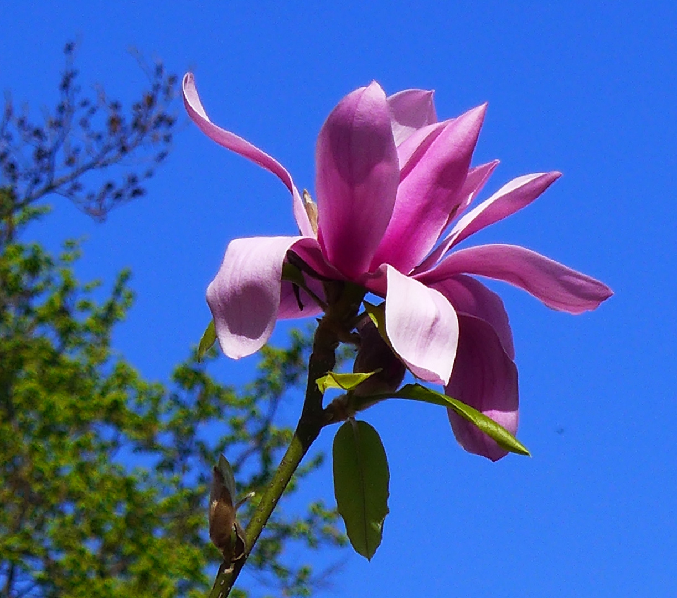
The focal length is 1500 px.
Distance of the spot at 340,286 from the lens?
74.0cm.
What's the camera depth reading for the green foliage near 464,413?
68.9cm.
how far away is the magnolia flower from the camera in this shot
74.2cm.
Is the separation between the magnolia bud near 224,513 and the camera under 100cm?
Yes.
